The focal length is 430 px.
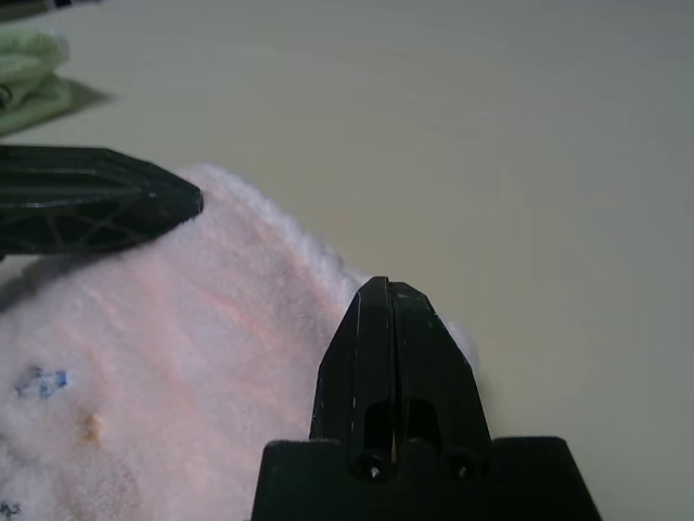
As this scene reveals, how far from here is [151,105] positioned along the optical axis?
1.115 ft

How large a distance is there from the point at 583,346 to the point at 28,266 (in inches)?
7.89

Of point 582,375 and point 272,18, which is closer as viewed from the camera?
point 582,375

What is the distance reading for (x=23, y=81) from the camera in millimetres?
295

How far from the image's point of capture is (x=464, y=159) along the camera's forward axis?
0.28 meters

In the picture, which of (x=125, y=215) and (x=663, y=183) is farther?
(x=663, y=183)

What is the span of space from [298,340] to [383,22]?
53.3cm

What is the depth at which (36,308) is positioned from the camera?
0.12m

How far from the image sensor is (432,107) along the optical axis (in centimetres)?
33.9

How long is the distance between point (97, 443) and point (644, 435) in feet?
0.54

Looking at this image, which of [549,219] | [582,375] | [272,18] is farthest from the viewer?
[272,18]

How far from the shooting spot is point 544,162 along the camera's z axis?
0.905 feet

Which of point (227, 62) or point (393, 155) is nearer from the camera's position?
point (393, 155)

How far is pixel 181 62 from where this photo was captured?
417 millimetres

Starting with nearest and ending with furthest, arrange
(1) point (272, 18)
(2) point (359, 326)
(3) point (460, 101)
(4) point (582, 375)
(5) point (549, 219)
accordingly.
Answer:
(2) point (359, 326)
(4) point (582, 375)
(5) point (549, 219)
(3) point (460, 101)
(1) point (272, 18)

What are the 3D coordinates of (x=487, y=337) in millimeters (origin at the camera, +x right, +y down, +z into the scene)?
(59, 31, 172)

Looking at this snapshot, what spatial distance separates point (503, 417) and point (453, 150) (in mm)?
192

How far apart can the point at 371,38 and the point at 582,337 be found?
420mm

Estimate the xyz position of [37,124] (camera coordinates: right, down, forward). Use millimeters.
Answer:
(-225, -100, 314)

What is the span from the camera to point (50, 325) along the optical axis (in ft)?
0.38

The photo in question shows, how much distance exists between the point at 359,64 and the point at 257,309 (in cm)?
36.3

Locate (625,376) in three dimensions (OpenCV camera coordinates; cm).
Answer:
(10.7, 4.4, 15.9)

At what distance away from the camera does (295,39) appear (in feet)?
1.55
